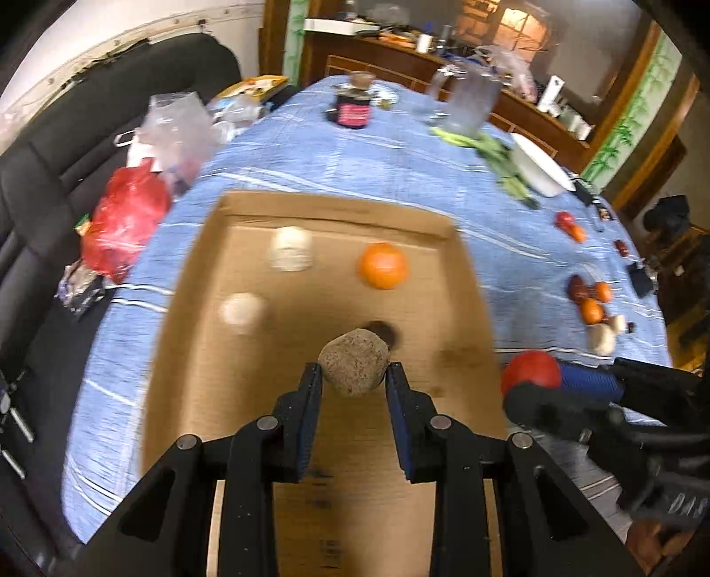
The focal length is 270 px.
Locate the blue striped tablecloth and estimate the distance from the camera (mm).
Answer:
(355, 156), 305 mm

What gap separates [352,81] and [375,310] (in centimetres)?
32.2

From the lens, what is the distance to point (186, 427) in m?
0.132

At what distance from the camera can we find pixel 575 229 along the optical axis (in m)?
0.332

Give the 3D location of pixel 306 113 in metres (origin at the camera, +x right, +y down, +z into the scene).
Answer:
(-0.071, -0.281, 0.341)

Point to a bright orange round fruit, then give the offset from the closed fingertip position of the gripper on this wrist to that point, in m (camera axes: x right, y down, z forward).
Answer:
(383, 265), offset (0.021, -0.059, 0.065)

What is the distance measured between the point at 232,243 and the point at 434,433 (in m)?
0.206

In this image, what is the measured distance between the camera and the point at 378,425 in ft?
0.521

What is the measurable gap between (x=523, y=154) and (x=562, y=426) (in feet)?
1.448

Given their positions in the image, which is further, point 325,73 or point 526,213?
point 325,73

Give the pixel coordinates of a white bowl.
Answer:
(539,167)

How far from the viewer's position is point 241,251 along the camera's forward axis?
8.16 inches

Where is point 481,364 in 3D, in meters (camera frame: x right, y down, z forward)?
(0.090, 0.046, 0.175)

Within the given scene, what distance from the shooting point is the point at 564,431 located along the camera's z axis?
2.66 inches

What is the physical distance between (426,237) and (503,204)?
177 mm

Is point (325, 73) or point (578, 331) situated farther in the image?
point (325, 73)

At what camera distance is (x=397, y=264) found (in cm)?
19.8

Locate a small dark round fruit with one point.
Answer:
[383, 332]

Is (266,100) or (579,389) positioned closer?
(579,389)

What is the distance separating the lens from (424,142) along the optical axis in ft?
1.208

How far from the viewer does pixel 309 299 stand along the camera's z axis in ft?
0.644

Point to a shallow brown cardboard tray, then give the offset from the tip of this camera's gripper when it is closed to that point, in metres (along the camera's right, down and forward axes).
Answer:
[337,205], offset (-0.013, -0.110, 0.081)
